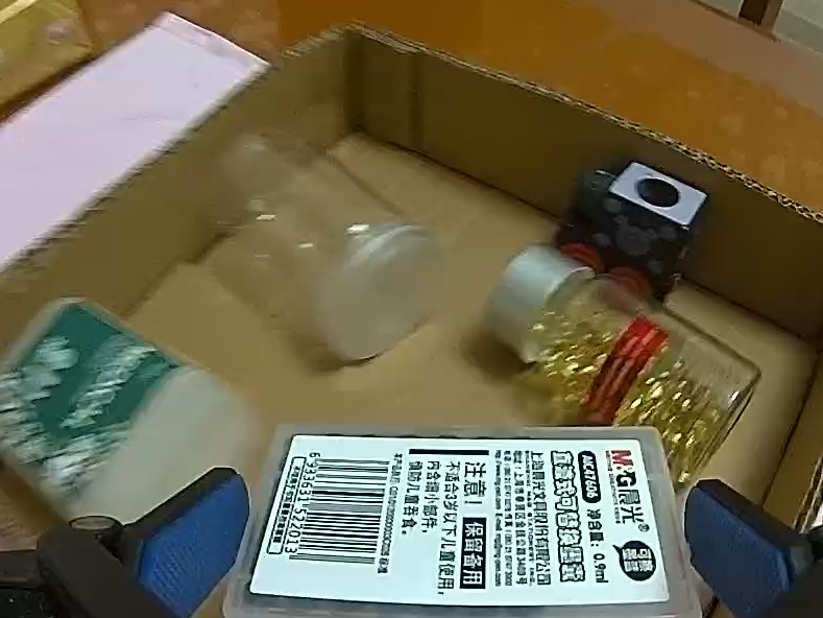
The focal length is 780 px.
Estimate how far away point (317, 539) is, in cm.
12.9
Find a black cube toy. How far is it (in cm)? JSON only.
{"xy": [637, 218], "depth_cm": 28.1}
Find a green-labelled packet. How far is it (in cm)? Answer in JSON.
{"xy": [90, 395], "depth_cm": 22.2}
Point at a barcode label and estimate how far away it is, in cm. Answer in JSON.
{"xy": [461, 536], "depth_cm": 13.0}
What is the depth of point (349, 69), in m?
0.341
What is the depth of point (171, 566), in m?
0.104
